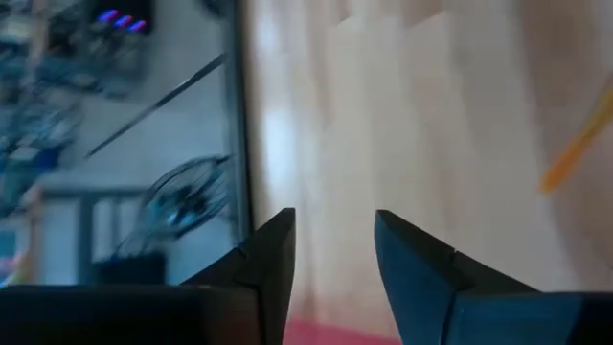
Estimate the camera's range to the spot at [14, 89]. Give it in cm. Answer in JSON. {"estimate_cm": 307.5}
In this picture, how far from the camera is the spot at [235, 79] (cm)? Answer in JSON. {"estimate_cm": 44.9}
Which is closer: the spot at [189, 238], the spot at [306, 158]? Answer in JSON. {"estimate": "spot at [306, 158]"}
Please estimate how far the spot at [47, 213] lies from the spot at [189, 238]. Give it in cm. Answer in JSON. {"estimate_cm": 185.9}
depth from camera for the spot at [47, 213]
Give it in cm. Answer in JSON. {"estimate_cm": 307.4}
